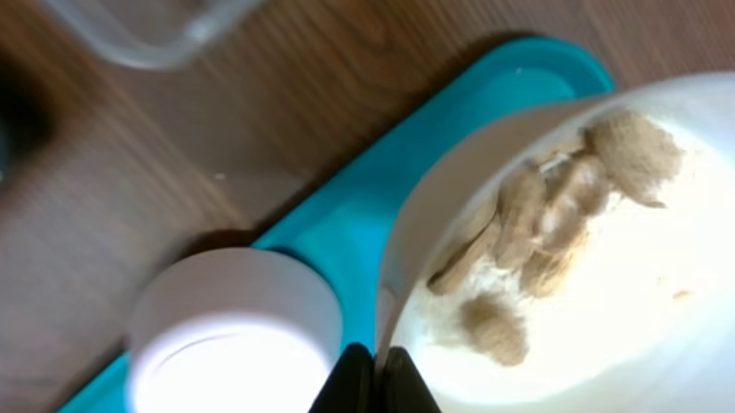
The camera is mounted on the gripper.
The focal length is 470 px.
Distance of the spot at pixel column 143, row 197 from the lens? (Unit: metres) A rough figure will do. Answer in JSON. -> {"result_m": 0.25}
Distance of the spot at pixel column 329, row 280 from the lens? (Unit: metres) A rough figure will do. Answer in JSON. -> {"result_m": 0.28}
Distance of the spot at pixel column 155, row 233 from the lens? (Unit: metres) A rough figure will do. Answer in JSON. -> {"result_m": 0.26}
